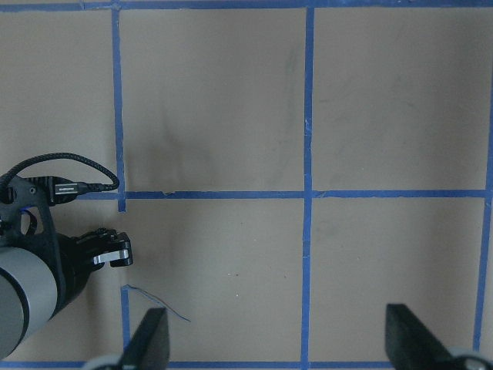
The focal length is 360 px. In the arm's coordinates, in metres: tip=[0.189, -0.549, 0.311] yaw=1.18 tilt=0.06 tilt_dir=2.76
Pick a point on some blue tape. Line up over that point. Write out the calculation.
Blue tape: pixel (115, 13)
Going straight down, the gripper lands at: (259, 219)
Error right in the picture: about -0.174 m
Error up in the picture: about 0.262 m
Picture right, in the arm's axes = (cos(yaw), sin(yaw)) = (cos(1.18), sin(1.18)) = (0.381, 0.925)
Picture up, in the arm's axes = (-sin(yaw), cos(yaw)) = (-0.925, 0.381)
Move = error right * picture right + error up * picture up = -0.174 * (0.381, 0.925) + 0.262 * (-0.925, 0.381) = (-0.309, -0.061) m
New position = tip + move = (0.189, -0.549) + (-0.309, -0.061) = (-0.120, -0.610) m
Length of the move = sqrt((-0.309)^2 + (-0.061)^2) = 0.315 m
Lined up before moving (within 0.02 m)? 0.315 >= 0.02, so no
